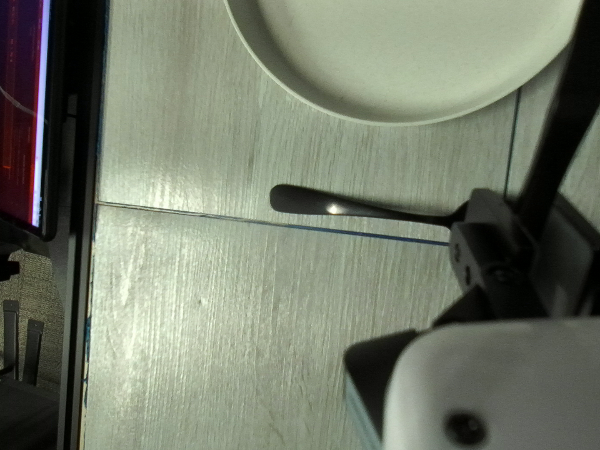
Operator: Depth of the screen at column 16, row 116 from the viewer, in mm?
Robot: Around 396 mm.
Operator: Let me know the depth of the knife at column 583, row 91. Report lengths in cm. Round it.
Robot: Around 11 cm.
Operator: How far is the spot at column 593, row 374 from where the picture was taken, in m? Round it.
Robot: Around 0.07 m.
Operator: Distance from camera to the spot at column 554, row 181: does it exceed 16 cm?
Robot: No.
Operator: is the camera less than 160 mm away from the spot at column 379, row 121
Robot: No.
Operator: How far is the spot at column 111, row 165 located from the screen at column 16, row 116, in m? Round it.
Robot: Around 0.11 m.
